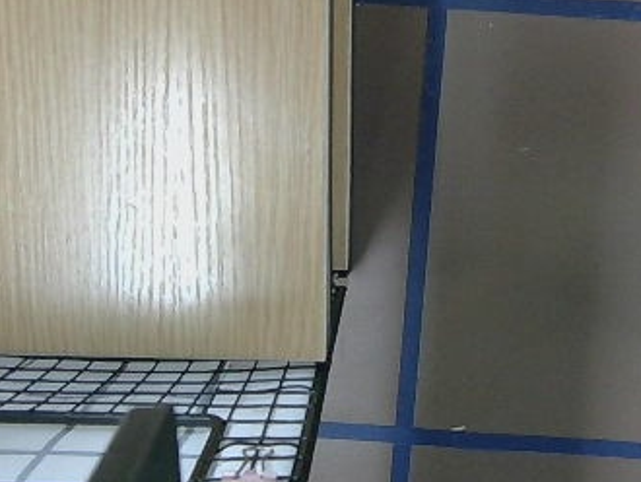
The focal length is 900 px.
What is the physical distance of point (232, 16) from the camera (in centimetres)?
42.9

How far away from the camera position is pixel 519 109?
459mm

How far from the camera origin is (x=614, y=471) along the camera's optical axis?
1.593 ft

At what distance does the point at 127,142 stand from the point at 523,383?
0.241 metres

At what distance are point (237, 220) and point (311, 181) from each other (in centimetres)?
4.1

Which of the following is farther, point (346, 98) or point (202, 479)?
point (346, 98)

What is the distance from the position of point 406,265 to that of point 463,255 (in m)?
0.030

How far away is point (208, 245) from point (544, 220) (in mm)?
175

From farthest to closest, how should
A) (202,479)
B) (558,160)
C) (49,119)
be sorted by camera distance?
(558,160) → (49,119) → (202,479)

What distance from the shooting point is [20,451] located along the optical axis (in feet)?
1.183

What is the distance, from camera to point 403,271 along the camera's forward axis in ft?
1.558

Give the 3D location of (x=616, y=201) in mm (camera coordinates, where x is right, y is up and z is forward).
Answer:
(155, 21, 463)

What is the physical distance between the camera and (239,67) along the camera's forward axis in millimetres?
432

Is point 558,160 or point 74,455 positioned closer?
point 74,455

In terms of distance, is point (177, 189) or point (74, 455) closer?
point (74, 455)

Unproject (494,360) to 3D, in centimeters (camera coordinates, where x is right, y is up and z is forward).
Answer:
(9.3, -6.4, 48.1)

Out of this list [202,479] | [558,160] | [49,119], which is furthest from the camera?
[558,160]

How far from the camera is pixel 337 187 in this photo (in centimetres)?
45.8

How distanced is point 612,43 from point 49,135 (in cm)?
28.1

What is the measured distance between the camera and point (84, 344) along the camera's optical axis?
0.442 m

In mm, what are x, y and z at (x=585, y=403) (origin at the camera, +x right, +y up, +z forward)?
(143, -88, 481)

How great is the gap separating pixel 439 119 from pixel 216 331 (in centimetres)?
15.7

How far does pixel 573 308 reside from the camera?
47.4 cm
